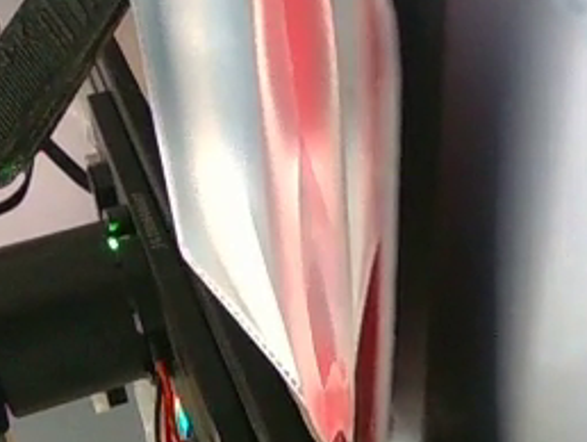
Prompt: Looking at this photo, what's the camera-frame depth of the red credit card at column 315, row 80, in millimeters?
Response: 79 millimeters

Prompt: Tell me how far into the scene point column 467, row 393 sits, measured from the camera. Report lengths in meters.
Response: 0.083 meters

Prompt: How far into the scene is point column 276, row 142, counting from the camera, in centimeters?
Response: 9.0 centimeters

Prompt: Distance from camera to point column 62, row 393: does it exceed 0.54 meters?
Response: no

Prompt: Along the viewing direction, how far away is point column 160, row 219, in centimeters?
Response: 33.0 centimeters

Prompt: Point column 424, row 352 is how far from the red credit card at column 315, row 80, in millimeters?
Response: 30 millimeters

